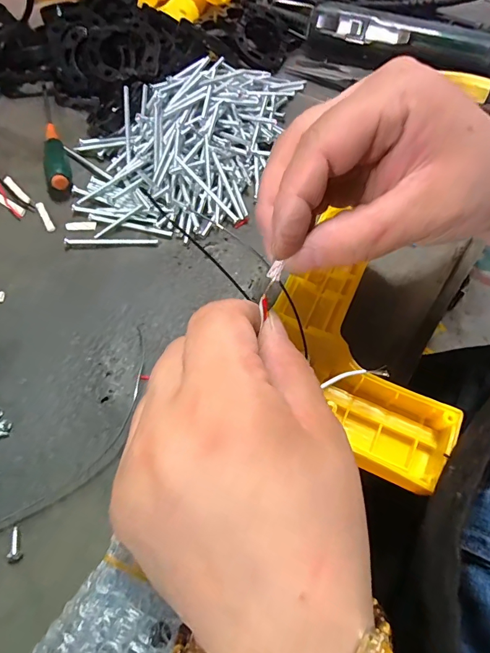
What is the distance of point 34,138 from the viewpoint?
1.084 ft

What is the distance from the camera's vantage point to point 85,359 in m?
0.229

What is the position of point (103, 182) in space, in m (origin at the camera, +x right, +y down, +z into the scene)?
(-0.105, -0.107, 0.301)

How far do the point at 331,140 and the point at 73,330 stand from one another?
17.7 cm

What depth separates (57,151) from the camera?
30.6 cm

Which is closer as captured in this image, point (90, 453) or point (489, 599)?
point (489, 599)

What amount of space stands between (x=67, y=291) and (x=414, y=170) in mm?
206

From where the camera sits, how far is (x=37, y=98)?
36.1 cm

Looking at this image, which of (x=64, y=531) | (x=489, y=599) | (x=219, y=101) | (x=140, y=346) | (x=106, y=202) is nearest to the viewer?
(x=489, y=599)

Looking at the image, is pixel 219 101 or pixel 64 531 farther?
pixel 219 101

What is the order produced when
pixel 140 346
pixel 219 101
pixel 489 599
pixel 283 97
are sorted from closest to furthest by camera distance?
1. pixel 489 599
2. pixel 140 346
3. pixel 219 101
4. pixel 283 97

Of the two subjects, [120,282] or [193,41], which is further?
[193,41]

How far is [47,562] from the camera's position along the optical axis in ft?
0.586

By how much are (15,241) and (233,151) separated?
0.169 meters

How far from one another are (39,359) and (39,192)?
0.138 m

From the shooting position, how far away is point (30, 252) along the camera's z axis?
0.885 feet

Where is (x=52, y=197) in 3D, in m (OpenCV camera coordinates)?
(-0.139, -0.093, 0.295)

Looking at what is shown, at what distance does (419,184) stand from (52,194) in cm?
25.6

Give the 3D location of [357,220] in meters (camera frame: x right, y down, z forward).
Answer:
(0.044, -0.041, 0.155)

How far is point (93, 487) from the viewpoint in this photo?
0.196 meters

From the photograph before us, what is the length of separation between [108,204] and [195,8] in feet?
1.014

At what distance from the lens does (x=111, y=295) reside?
0.252m

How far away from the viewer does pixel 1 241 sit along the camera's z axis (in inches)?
10.77
